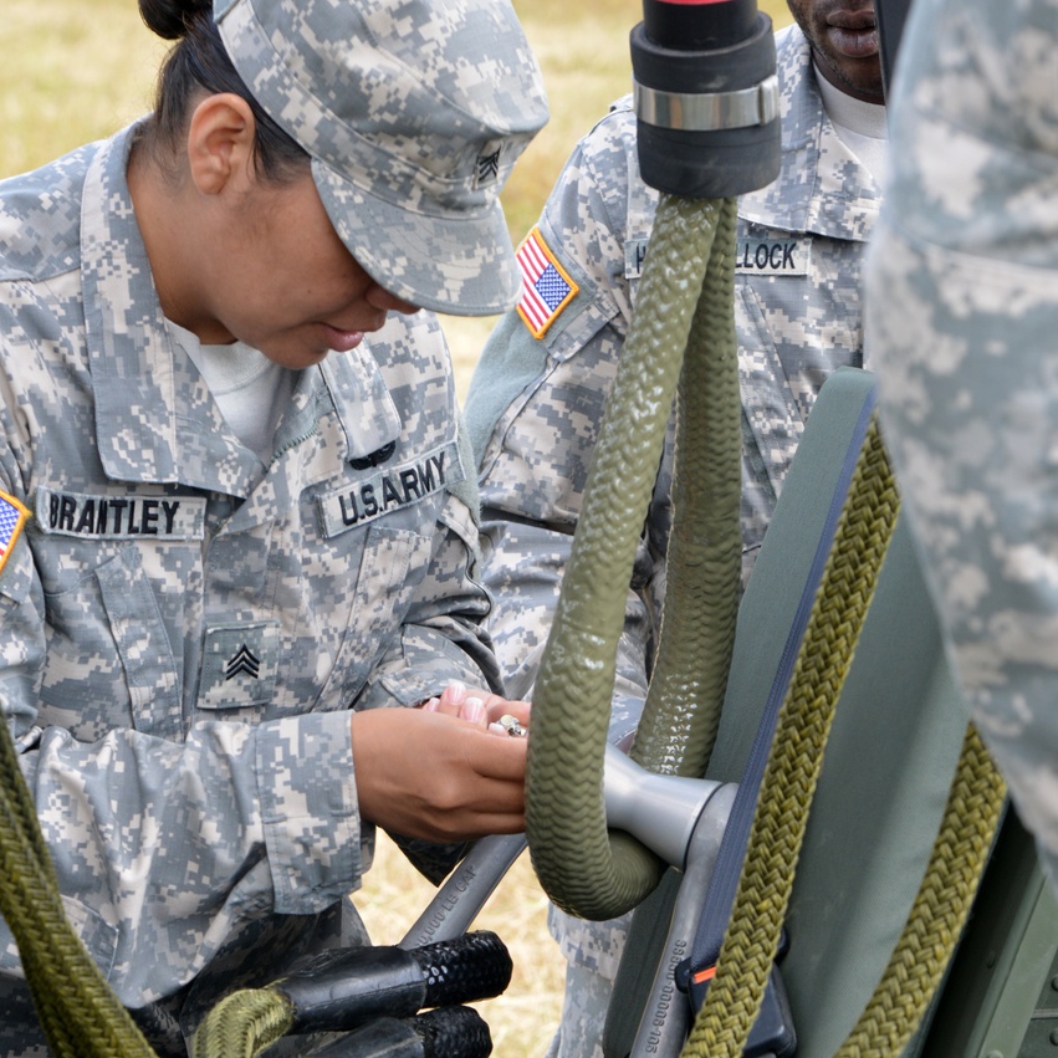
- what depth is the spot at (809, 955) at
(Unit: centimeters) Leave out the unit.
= 183.3
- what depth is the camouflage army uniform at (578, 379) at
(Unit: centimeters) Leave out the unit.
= 246.7
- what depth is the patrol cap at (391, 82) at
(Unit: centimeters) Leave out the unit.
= 189.2
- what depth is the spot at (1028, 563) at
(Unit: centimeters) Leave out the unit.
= 130.9
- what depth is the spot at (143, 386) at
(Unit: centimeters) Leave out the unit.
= 202.5
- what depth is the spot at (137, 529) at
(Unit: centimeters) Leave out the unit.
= 203.1
